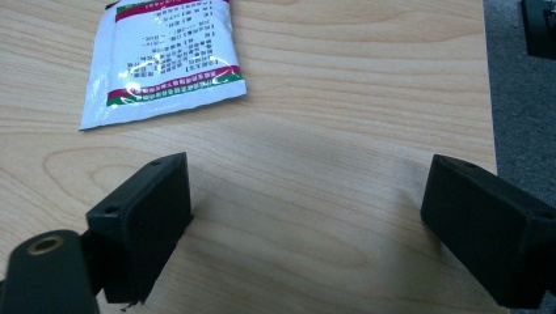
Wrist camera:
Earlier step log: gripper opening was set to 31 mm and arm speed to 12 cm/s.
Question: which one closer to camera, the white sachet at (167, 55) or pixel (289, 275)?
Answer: Pixel (289, 275).

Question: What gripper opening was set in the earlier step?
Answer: The gripper opening was set to 31 mm.

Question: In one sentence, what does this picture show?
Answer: A white printed packet lies on a light wood-grain surface, with two black gripper fingers in the foreground.

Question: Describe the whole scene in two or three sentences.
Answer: A light wood-grain tabletop fills most of the view, with a white packet bearing green and magenta bands and printed text near the top left. Two black gripper fingers stand apart at the lower left and lower right. Beyond the table's right edge is a dark grey surface, with part of a black object in the top right corner.

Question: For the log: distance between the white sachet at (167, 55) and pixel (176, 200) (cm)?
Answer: ~7.7 centimetres.

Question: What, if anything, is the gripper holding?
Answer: Nothing

